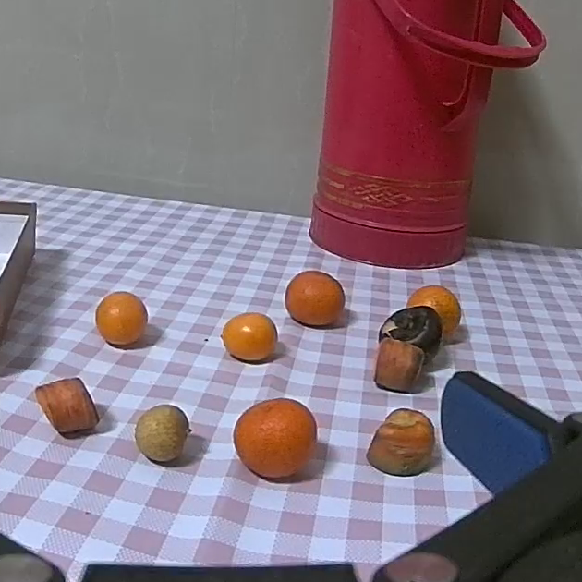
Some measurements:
The large orange at pixel x=122, y=318 is the target; the vertical direction the round orange at pixel x=275, y=434 needs to travel in the image is up.
If the robot picked up the large orange at pixel x=122, y=318, it would carry it to the round orange at pixel x=275, y=434 by moving it to the right in the frame.
